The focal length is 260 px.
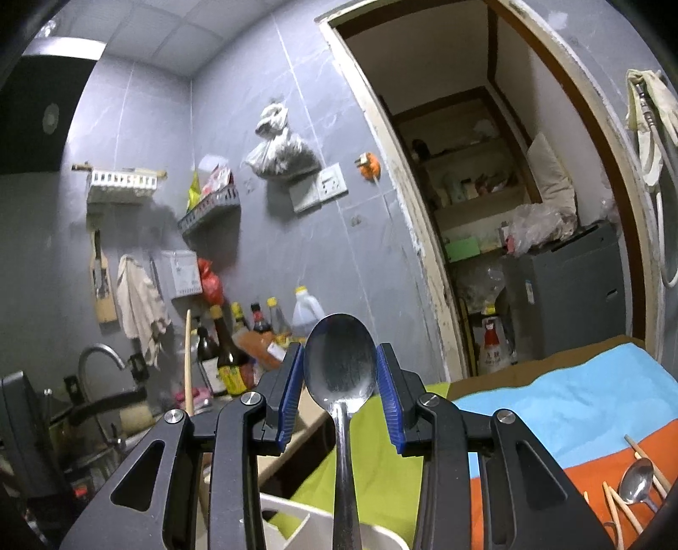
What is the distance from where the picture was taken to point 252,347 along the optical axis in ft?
2.004

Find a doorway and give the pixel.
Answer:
(509,212)

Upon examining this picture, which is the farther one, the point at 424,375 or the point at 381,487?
the point at 424,375

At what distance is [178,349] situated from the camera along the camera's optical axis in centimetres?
72.4

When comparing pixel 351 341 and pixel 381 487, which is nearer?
pixel 351 341

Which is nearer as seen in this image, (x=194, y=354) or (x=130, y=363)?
(x=130, y=363)

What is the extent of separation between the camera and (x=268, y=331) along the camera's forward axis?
2.570 feet

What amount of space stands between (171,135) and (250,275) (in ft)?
2.499

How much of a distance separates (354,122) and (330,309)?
0.536 m

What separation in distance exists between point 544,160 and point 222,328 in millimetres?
1726

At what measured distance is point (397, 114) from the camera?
5.523 feet

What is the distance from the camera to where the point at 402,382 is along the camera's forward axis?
0.297 ft

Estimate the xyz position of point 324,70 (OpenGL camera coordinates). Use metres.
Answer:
(-0.039, 0.686, -0.636)

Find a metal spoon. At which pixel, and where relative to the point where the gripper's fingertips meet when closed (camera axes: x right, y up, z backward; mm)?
[340,364], offset (1, -1, 13)

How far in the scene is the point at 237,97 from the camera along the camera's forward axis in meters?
0.798

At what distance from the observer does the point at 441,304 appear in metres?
0.605

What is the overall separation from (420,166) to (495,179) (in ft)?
1.868

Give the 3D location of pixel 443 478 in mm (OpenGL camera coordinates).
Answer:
(26, -48, -46)

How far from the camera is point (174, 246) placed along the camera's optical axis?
2.643 ft
